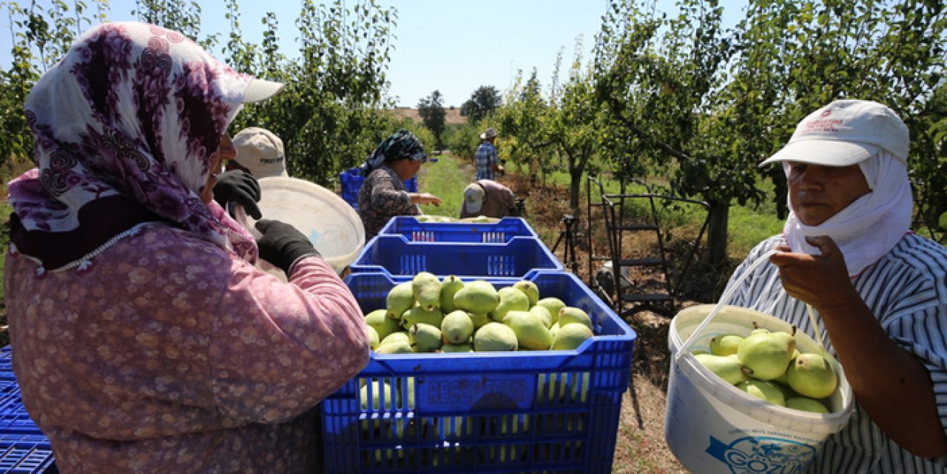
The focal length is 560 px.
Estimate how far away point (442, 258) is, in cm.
152.8
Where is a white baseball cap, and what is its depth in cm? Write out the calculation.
Pixel: (845, 135)
Endpoints: (760, 164), (905, 126)
Size in pixels = sqrt((905 - 760)**2 + (164 - 126)**2) = 150 px
Physical size ~ 23.7 cm
Distance from the camera = focal length * physical size / size in pixels = 560 * 23.7 / 150 = 88.5 cm
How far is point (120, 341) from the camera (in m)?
0.624
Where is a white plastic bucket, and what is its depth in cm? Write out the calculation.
Pixel: (314, 217)
Endpoints: (261, 178), (361, 250)
Size in pixels = sqrt((361 - 261)**2 + (250 - 178)**2) = 123 px
Physical size ~ 27.8 cm
Distance from the camera = focal length * physical size / size in pixels = 560 * 27.8 / 123 = 126.6 cm
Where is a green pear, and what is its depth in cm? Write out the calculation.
Pixel: (767, 354)
Endpoints: (740, 363), (794, 341)
Size in pixels = sqrt((794 - 740)**2 + (363 - 341)**2) = 58 px
Physical size ~ 8.2 cm
Distance from the camera = focal length * physical size / size in pixels = 560 * 8.2 / 58 = 79.2 cm
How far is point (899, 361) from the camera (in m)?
0.735
